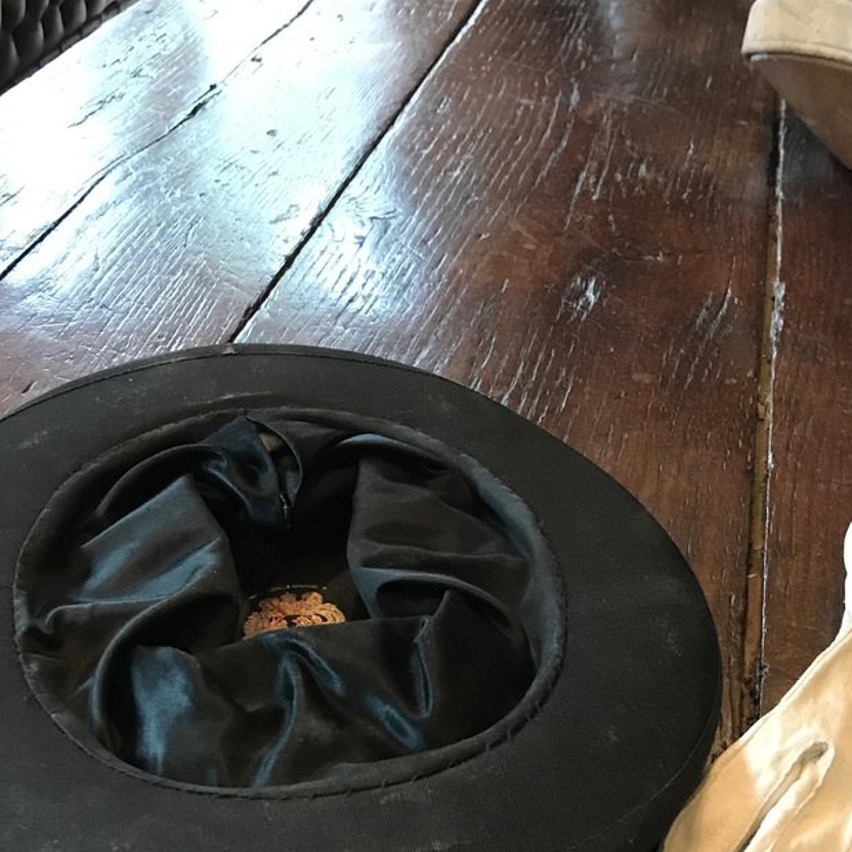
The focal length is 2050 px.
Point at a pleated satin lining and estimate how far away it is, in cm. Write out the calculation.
Location: (263, 531)
Endpoints: (15, 606), (560, 598)
Size in the image = sqrt((560 - 15)^2 + (606 - 598)^2) = 545 px
True size: about 20.9 cm
Depth = focal length * true size / size in the image = 2050 * 20.9 / 545 = 78.6 cm
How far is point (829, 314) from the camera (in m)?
1.078
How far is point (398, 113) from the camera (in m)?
1.256
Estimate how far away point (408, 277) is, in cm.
107.8
